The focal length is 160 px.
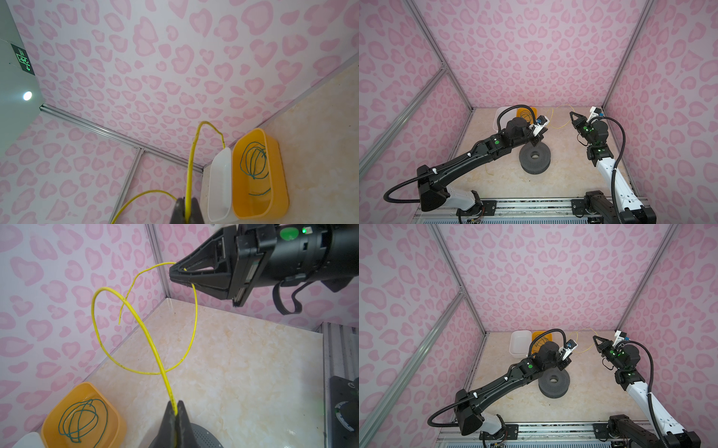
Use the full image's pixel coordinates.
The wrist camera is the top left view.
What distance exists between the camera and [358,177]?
0.278 meters

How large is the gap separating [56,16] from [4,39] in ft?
5.597

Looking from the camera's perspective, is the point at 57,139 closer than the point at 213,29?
No

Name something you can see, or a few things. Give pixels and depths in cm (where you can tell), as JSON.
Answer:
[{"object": "white plastic tub", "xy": [220, 185], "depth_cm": 67.0}, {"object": "thin dark green cable", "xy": [253, 161]}]

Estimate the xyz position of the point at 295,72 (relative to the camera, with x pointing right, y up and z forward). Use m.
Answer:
(0.336, 0.107, 0.451)

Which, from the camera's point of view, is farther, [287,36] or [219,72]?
[219,72]

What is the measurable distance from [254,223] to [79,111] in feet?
2.995

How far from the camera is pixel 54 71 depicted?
2.305 feet

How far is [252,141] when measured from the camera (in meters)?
0.555

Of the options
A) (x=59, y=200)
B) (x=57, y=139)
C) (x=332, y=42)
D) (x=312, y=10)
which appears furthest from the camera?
(x=57, y=139)

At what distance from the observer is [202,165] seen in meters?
0.989

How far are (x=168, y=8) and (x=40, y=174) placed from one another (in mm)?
859

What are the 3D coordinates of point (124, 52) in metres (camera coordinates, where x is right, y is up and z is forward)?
(-0.185, 0.189, 0.559)

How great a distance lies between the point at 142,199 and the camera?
32.35 inches

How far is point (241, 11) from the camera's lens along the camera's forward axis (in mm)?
387

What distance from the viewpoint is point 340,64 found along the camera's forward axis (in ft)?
1.334

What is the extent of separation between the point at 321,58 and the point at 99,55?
2.255ft

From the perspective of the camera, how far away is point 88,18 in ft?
1.660
